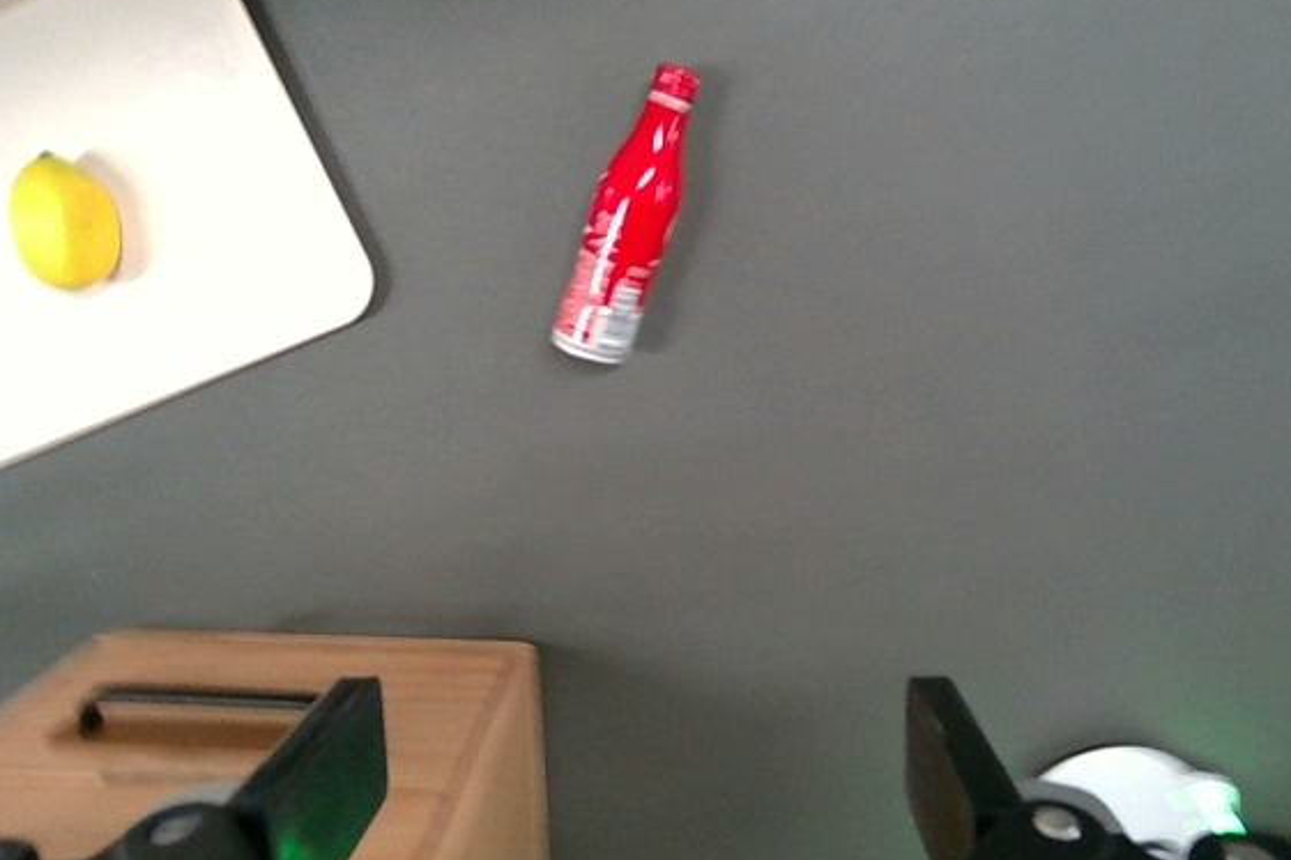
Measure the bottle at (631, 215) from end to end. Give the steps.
Actual span: about 18.4 cm
Endpoints: (587, 357), (678, 67)
Span in the image = sqrt((678 - 587)^2 + (357 - 67)^2) = 304 px
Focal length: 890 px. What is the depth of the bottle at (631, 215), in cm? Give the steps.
Depth = focal length * actual span / span in the image = 890 * 18.4 / 304 = 53.9 cm
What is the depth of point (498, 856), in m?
0.566
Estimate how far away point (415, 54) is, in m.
0.557
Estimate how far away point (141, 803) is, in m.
0.505
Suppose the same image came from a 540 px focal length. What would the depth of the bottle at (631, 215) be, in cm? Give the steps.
Depth = focal length * actual span / span in the image = 540 * 18.4 / 304 = 32.7 cm
